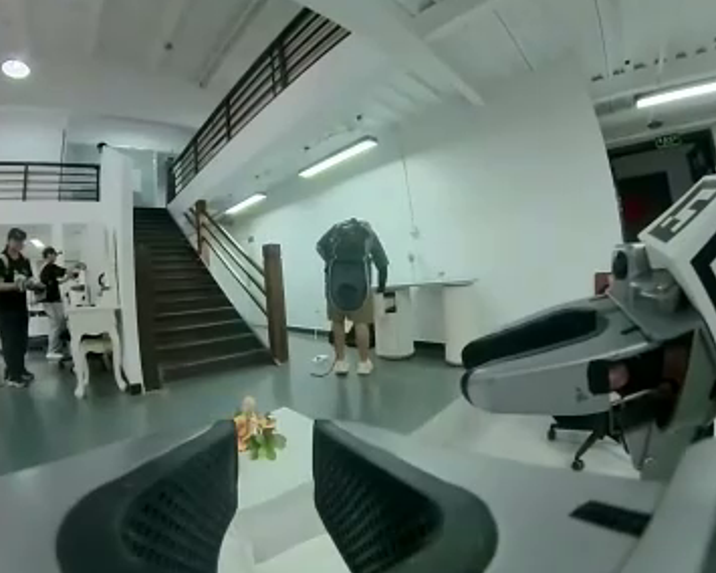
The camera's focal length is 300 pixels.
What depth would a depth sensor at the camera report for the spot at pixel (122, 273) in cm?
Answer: 195
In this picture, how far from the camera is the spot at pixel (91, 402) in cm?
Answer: 175
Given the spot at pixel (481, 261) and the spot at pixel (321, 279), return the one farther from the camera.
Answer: spot at pixel (321, 279)
